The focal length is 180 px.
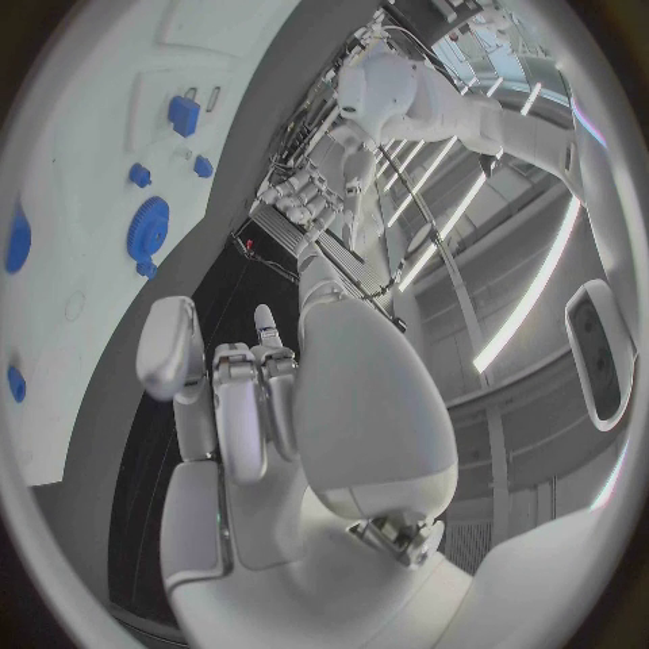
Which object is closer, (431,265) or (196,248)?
(196,248)

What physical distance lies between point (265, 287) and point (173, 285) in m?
0.657

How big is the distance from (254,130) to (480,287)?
3.377 meters

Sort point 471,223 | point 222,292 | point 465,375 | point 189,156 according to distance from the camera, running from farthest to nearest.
point 471,223 → point 465,375 → point 222,292 → point 189,156

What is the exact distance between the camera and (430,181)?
3.621 m

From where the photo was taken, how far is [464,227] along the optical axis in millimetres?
2916

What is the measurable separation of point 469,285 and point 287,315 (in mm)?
3084

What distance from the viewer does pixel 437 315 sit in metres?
2.916

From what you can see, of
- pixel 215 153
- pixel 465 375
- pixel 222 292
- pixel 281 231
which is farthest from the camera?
pixel 465 375

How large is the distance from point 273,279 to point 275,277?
0.012 meters

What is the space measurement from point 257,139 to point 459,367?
3137 mm

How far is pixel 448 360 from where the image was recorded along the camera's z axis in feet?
8.139

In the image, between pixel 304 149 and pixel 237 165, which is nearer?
pixel 237 165

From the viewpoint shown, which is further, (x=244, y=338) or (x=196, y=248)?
(x=244, y=338)

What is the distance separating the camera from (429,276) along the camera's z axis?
3.251m

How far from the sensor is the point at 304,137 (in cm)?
49.9

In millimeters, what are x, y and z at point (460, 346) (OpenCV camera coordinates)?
(2236, 283, 2377)

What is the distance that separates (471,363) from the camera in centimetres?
211.6

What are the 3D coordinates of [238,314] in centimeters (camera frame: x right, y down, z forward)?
(-39.1, -4.0, 83.3)

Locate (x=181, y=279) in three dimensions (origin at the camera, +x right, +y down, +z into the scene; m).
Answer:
(-0.306, -0.081, 0.334)

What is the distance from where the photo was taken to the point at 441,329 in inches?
109.34

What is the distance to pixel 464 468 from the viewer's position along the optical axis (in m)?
1.554

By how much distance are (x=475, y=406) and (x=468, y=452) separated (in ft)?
2.339
